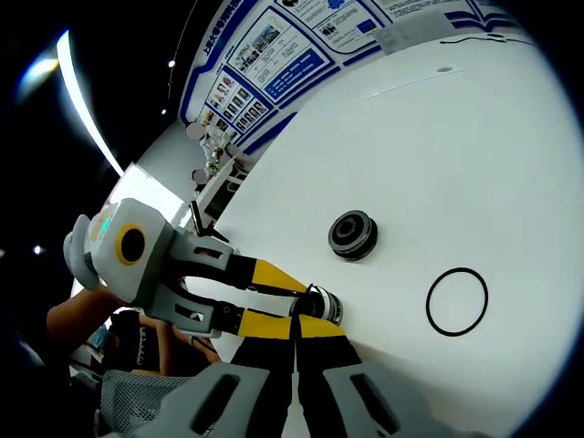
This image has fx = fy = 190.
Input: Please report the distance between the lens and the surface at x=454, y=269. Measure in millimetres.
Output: 92 mm
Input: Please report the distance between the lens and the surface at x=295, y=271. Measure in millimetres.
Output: 207 mm
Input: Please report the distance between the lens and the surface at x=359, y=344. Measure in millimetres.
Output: 112 mm
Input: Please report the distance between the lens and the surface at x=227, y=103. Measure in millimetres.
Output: 2608 mm
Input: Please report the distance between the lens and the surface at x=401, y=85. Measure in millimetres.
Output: 294 mm
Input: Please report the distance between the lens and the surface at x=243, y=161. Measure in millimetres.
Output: 2156 mm
